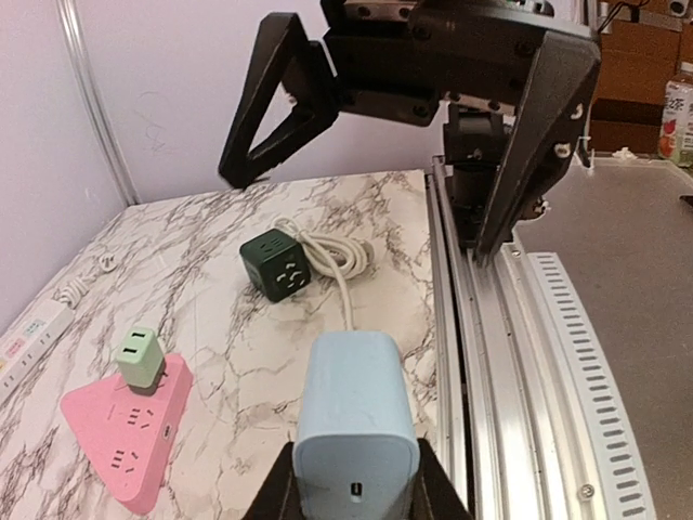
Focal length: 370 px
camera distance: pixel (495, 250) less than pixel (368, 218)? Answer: Yes
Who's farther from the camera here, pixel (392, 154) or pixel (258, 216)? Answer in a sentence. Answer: Pixel (392, 154) is deeper.
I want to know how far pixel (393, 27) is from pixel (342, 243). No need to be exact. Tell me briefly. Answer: Straight line: 29cm.
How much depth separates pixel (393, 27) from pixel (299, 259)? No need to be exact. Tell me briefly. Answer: 26cm farther.
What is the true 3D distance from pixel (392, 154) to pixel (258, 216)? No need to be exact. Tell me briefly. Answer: Best guess: 28cm.
